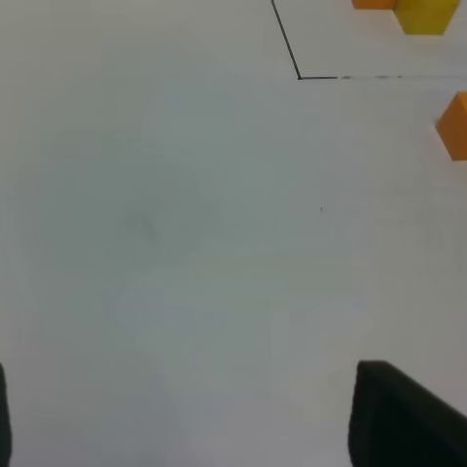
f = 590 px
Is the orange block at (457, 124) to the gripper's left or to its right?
right
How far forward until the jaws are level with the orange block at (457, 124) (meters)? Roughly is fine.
0.36
